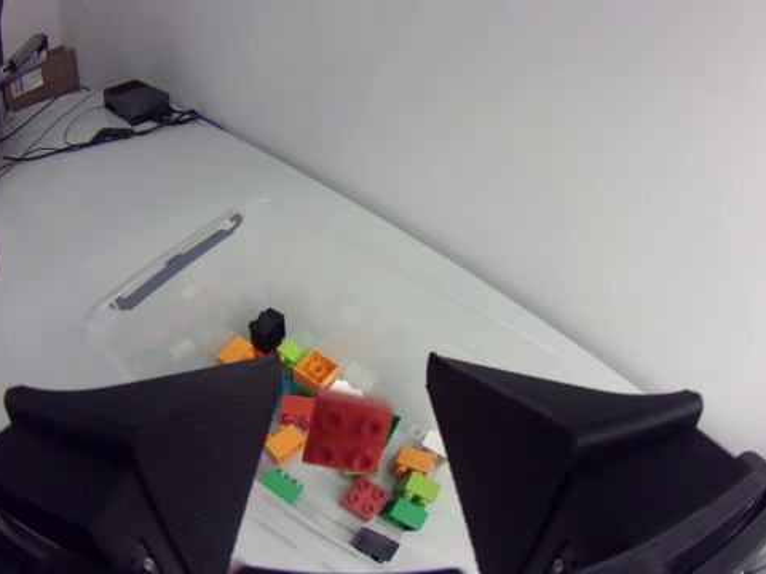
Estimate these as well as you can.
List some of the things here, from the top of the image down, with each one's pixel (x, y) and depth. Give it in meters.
1. clear plastic box: [339, 295], 0.298 m
2. black toy brick: [267, 330], 0.330 m
3. orange toy brick: [238, 349], 0.319 m
4. green toy brick: [289, 353], 0.351 m
5. orange toy brick: [315, 372], 0.333 m
6. orange toy brick: [294, 408], 0.310 m
7. orange toy brick: [281, 445], 0.282 m
8. orange toy brick: [409, 458], 0.290 m
9. green toy brick: [288, 488], 0.255 m
10. green toy brick: [420, 490], 0.269 m
11. green toy brick: [401, 512], 0.252 m
12. black toy brick: [372, 544], 0.229 m

